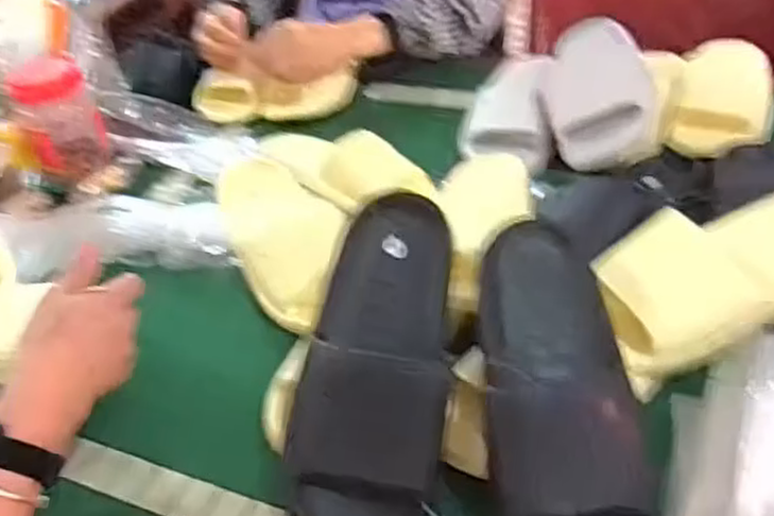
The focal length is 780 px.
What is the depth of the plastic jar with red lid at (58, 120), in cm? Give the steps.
Opposite edges: (30, 60), (81, 181)
Actual size ≈ 16.1 cm
Size in the image = √((81 - 30)² + (181 - 60)²) = 131 px
Distance from the camera = focal length × actual size / size in the image = 780 × 16.1 / 131 = 95.9 cm
